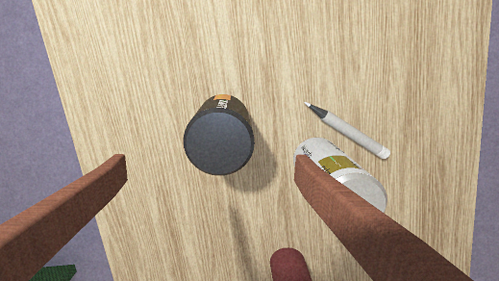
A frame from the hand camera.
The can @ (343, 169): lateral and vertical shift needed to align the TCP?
Right 13.1 centimeters / down 4.6 centimeters
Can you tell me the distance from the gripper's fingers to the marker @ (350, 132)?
25.7 centimeters
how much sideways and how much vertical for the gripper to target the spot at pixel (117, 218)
Left 16.8 centimeters / down 19.7 centimeters
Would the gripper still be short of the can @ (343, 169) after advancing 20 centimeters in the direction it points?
No
